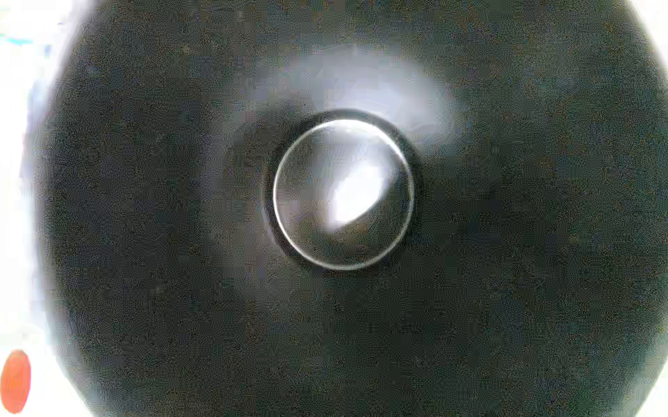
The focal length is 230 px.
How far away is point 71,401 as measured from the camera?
0.038 meters

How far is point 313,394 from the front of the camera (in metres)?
0.066

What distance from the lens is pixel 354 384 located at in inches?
2.60

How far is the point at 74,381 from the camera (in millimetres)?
40

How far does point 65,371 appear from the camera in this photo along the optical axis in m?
0.040

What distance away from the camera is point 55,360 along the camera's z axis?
4.0 centimetres

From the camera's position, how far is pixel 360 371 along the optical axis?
0.070 meters
